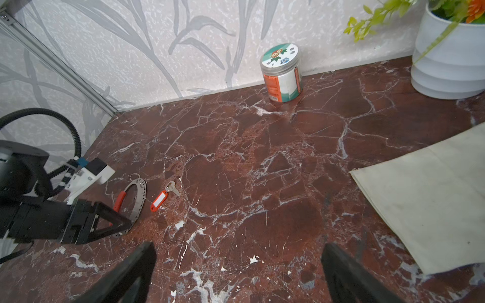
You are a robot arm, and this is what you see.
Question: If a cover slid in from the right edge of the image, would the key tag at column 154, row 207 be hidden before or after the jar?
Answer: After

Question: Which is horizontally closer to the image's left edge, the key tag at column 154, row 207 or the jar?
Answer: The key tag

